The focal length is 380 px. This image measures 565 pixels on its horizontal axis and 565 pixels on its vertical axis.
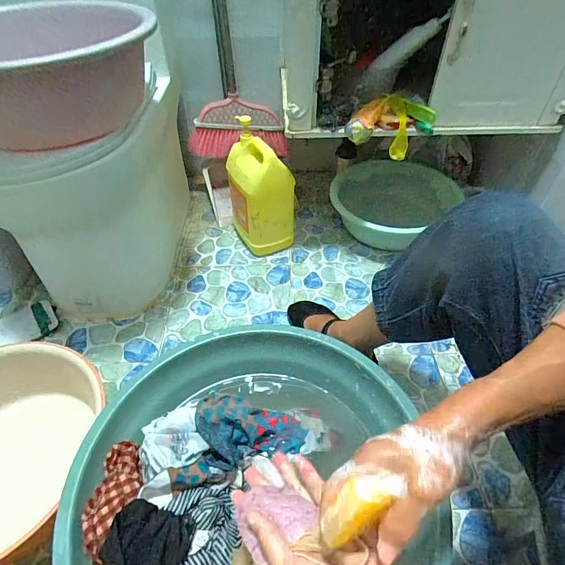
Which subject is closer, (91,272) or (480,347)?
(480,347)

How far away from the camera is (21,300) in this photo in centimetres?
103.9

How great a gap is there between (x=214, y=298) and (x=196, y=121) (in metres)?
0.647

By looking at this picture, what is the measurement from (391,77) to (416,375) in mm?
752

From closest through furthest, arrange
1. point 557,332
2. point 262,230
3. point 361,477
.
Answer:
point 361,477 < point 557,332 < point 262,230

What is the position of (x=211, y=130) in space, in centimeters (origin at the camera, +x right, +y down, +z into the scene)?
(-23.5, -50.3, 125.9)

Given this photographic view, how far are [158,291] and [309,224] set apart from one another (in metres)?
0.492

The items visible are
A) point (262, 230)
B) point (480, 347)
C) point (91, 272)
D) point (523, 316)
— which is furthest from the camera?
point (262, 230)

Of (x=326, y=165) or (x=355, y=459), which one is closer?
(x=355, y=459)

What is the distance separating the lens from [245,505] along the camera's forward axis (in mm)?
366

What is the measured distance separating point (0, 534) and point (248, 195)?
0.809 metres

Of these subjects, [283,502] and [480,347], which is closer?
[283,502]

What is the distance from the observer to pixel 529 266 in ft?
1.329

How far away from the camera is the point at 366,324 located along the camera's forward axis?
2.343ft

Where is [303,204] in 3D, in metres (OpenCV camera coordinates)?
(0.067, -0.257, 1.250)

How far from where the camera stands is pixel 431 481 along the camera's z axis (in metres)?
0.289

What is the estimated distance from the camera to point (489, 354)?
1.462ft

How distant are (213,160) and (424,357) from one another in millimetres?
943

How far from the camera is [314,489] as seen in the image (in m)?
0.373

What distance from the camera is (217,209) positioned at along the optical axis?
4.403ft

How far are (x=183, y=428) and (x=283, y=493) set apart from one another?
245 mm

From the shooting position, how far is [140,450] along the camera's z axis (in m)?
0.576

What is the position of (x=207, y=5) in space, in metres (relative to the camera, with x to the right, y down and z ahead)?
(-0.266, -0.988, 1.357)
